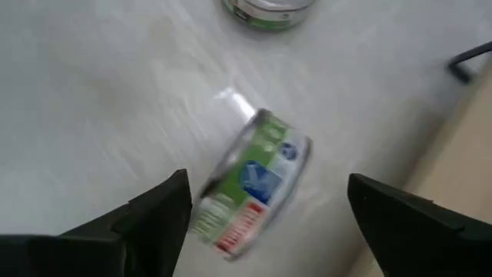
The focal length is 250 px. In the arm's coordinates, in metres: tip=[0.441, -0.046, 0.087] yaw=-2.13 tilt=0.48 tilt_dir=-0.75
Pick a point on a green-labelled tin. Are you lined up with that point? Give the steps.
Green-labelled tin: at (250, 185)
Spot straight below the gripper: (273, 182)
Gap right in the picture ≈ -0.010 m
Gap up in the picture ≈ -0.001 m
Picture right, in the arm's axes = (cos(yaw), sin(yaw)) = (cos(-2.13), sin(-2.13)) = (-0.531, -0.848)
Picture up, in the arm's axes = (-sin(yaw), cos(yaw)) = (0.848, -0.531)
Move = gap right * picture right + gap up * picture up = -0.010 * (-0.531, -0.848) + (-0.001) * (0.848, -0.531) = (0.004, 0.009) m
Goal = tip + move = (0.441, -0.046) + (0.004, 0.009) = (0.445, -0.037) m
Length of the move = sqrt(0.004^2 + 0.009^2) = 0.010 m
Lined up (within 0.02 m)? 0.010 < 0.02, so yes
